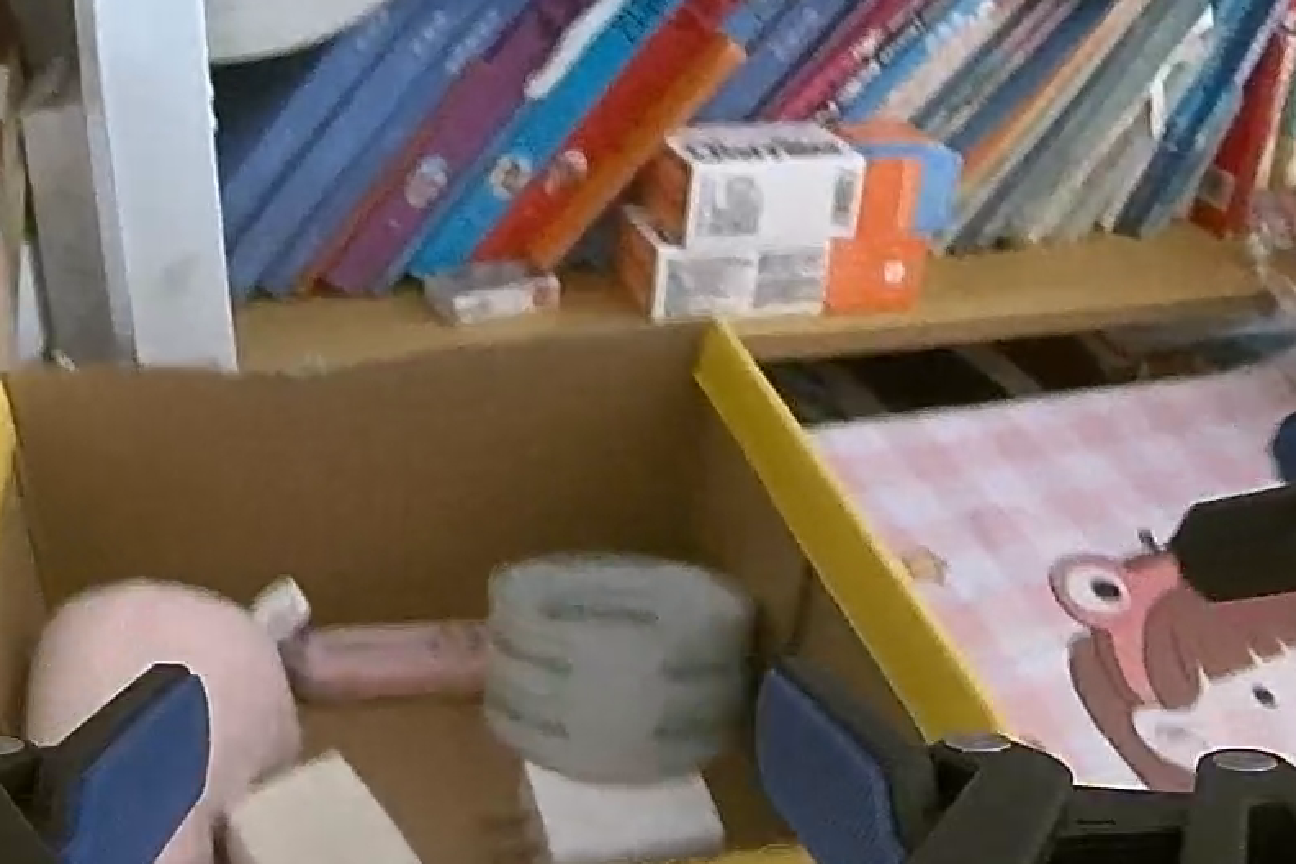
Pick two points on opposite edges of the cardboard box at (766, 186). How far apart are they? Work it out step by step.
Real size ≈ 10.2 cm
Edges: (640, 186), (861, 186)
Size in pixels = 861 − 640 = 221 px
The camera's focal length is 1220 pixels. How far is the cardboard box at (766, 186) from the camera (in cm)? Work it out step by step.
Depth = focal length × real size ÷ size in pixels = 1220 × 10.2 ÷ 221 = 56.3 cm
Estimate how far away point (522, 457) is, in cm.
40.4
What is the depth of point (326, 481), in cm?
39.5
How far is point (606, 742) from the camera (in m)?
0.332
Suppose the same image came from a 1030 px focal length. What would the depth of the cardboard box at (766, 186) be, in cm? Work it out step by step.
Depth = focal length × real size ÷ size in pixels = 1030 × 10.2 ÷ 221 = 47.5 cm
